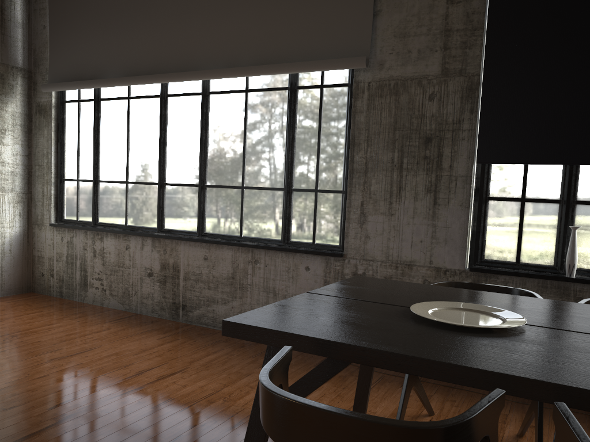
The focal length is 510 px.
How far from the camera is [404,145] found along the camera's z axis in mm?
4626

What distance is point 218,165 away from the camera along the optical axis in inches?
225

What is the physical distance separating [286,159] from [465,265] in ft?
6.75

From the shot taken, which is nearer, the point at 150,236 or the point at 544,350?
the point at 544,350

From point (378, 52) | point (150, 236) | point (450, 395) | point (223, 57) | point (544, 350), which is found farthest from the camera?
point (150, 236)

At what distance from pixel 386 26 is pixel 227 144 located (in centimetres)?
208

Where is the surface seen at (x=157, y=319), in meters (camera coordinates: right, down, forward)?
(-1.63, 0.97, 6.02)

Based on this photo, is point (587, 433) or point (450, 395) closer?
point (587, 433)

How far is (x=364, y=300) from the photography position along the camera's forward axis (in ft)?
9.01

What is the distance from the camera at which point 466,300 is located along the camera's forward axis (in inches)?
113

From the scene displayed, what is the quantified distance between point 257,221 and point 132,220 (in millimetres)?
1821

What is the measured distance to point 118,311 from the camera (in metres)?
6.31

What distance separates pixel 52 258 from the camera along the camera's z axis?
6941 millimetres

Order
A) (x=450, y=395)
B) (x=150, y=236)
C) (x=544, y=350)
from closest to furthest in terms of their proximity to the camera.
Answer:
1. (x=544, y=350)
2. (x=450, y=395)
3. (x=150, y=236)

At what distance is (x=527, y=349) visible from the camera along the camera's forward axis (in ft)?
6.45

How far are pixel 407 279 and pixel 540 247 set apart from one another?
3.74 ft

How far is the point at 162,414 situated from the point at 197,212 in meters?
2.83

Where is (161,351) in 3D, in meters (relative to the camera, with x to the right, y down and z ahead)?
(-1.27, 1.09, 4.84)

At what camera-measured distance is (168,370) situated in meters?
4.35

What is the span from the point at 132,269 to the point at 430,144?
3828 mm

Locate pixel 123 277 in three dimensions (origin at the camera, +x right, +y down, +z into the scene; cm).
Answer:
(-214, 50, 635)

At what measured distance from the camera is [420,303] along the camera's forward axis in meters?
2.62

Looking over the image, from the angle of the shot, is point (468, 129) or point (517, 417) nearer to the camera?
point (517, 417)
